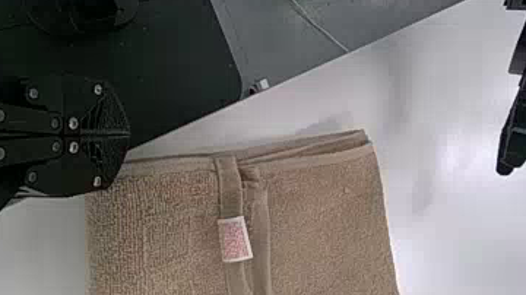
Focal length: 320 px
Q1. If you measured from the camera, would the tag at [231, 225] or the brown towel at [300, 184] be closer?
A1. the tag

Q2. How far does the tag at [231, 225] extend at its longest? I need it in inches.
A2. 1.1 in

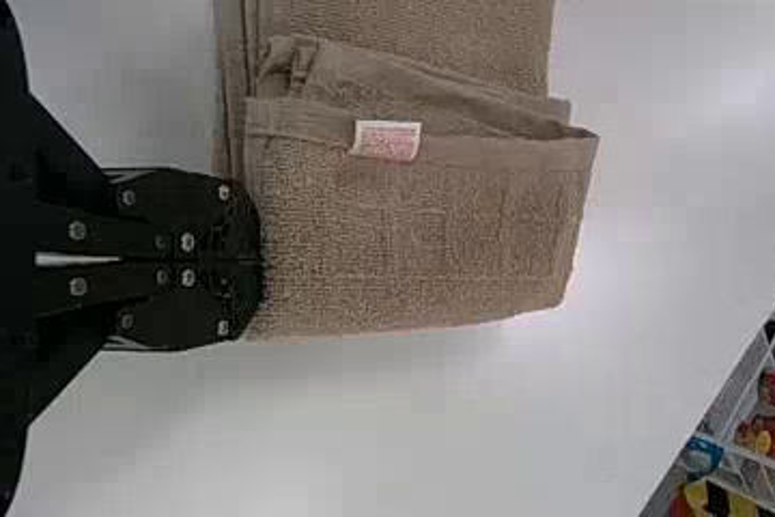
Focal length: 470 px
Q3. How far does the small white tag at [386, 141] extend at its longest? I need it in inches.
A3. 1.0 in

